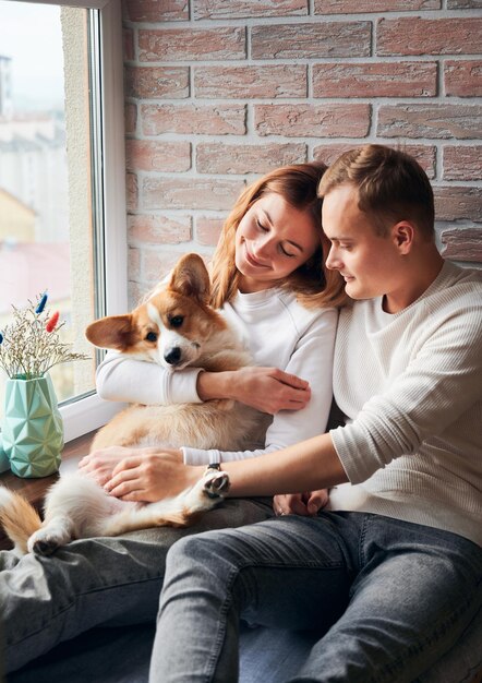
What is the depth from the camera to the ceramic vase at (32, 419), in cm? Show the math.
Edge pixels: (23, 378), (38, 478)
True size across the view ≈ 24.4 cm
Apparent size = √((38 − 23)² + (478 − 378)²) = 101 px
Focal length ≈ 810 px
Depth = focal length × true size / apparent size = 810 × 24.4 / 101 = 195.7 cm
